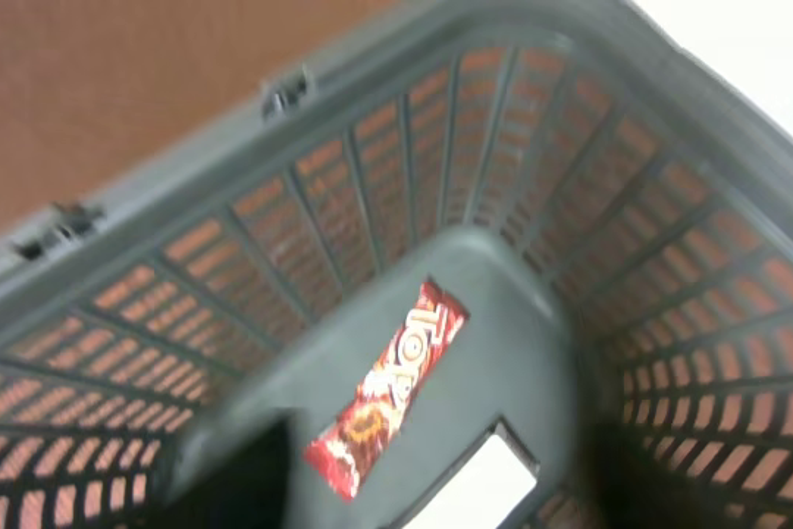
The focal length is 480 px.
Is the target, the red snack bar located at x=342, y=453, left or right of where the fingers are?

left

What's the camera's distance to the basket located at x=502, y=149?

around 34.4 cm

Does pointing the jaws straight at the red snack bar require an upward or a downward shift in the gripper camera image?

down

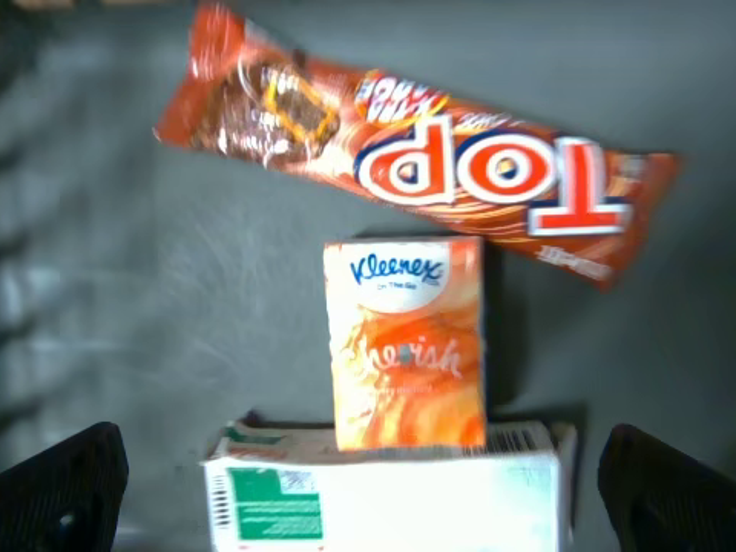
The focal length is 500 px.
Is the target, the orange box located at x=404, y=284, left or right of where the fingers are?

right

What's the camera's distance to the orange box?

around 16.2 cm

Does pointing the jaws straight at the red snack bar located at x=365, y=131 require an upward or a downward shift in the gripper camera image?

up

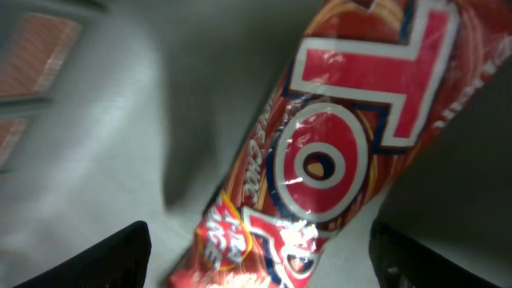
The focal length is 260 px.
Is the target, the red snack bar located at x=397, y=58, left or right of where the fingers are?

right

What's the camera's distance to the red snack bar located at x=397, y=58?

around 6.2 cm

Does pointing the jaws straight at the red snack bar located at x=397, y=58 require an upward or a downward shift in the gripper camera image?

up

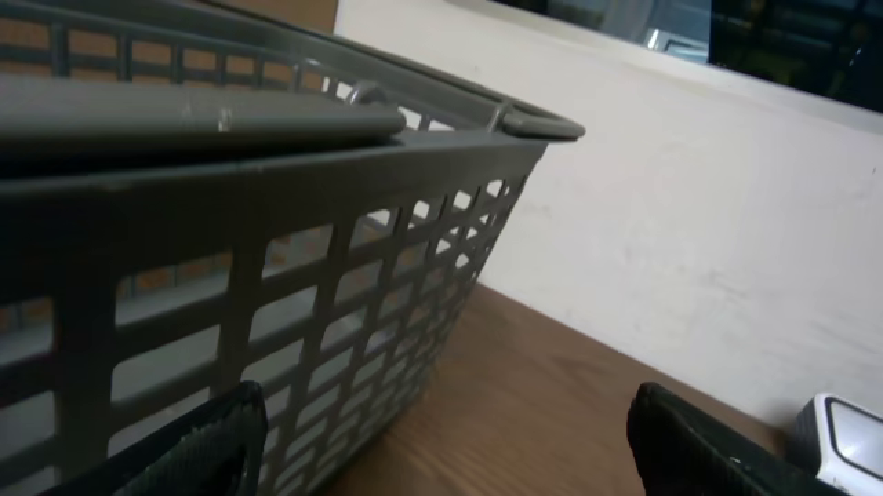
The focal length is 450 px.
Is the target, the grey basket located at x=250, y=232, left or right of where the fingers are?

left

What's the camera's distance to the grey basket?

around 9.9 cm

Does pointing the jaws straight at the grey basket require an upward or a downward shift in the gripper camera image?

up

